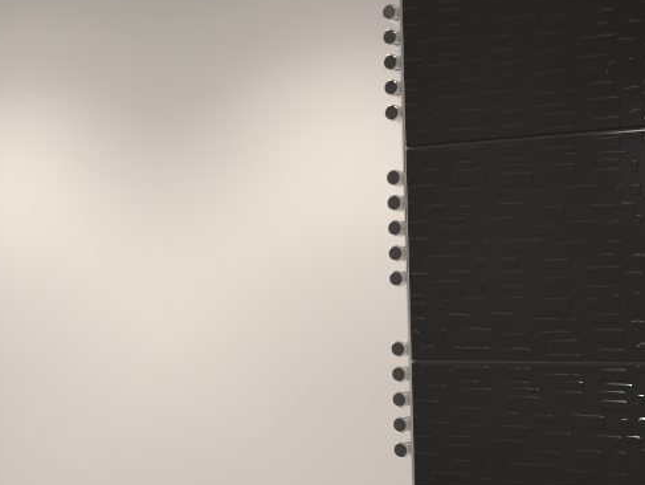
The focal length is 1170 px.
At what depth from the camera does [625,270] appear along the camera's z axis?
1415mm

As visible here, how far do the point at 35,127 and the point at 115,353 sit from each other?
0.70 m

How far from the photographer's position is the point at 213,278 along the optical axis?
309 centimetres

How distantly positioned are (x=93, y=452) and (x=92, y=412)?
11cm

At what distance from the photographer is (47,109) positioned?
3.35m

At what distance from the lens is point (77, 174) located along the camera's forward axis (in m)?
3.30

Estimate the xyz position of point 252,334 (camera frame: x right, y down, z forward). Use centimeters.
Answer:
(-18, 24, 303)

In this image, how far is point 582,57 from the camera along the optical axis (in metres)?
1.44

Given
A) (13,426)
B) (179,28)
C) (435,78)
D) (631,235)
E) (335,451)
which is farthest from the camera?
(13,426)

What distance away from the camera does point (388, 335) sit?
2851 mm

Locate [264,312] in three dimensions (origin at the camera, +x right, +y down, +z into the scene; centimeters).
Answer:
(-15, 18, 301)

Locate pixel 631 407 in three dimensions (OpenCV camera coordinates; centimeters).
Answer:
(37, 20, 141)

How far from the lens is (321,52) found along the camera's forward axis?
9.69 feet

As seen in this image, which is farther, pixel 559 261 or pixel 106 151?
pixel 106 151

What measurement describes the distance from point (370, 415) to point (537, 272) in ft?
4.81

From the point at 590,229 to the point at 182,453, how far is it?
6.28 ft

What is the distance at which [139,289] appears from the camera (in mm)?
3191

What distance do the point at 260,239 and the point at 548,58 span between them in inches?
64.3

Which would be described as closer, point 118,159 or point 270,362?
point 270,362

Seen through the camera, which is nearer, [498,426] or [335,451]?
[498,426]

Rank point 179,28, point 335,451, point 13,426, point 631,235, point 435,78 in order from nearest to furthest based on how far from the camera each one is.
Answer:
1. point 631,235
2. point 435,78
3. point 335,451
4. point 179,28
5. point 13,426

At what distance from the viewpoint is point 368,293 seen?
288 cm

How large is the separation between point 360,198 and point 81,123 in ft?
2.94
